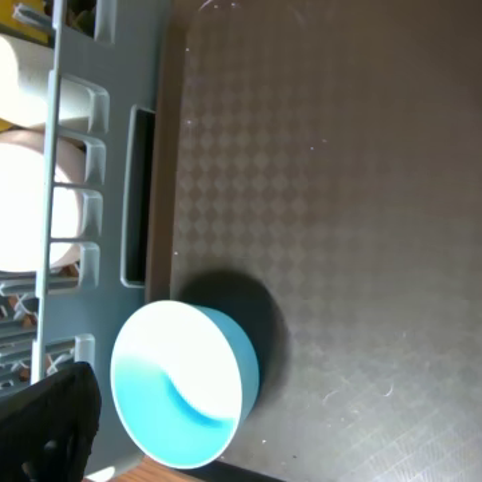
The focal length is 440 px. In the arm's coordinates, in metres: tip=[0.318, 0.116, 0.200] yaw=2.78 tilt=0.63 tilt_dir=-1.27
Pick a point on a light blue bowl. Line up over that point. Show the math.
Light blue bowl: pixel (184, 359)
Where the gripper would land: (434, 308)
Offset right in the image ≈ -0.202 m
Offset up in the image ≈ -0.053 m
Image right, in the arm's axes = (cos(yaw), sin(yaw)) = (cos(2.78), sin(2.78)) = (-0.935, 0.354)
Image up, in the arm's axes = (-sin(yaw), cos(yaw)) = (-0.354, -0.935)
Move = offset right × image right + offset up × image up = -0.202 × (-0.935, 0.354) + (-0.053) × (-0.354, -0.935) = (0.208, -0.022) m
Target = tip + move = (0.318, 0.116) + (0.208, -0.022) = (0.526, 0.094) m
Length of the move = √(0.208² + (-0.022)²) = 0.209 m
Lined up already (within 0.02 m)? 0.209 ≥ 0.02, so no
